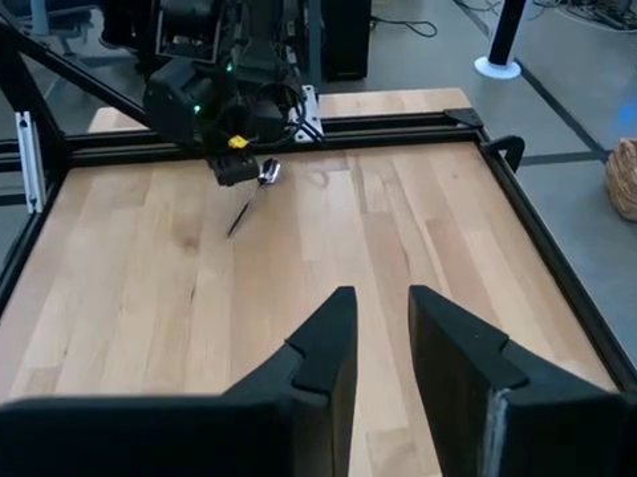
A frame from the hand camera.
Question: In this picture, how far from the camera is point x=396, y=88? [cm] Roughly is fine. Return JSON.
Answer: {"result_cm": 262}

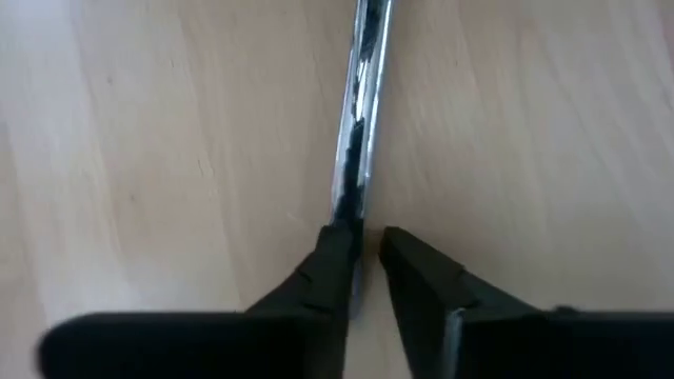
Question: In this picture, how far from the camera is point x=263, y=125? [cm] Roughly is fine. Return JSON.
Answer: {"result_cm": 11}

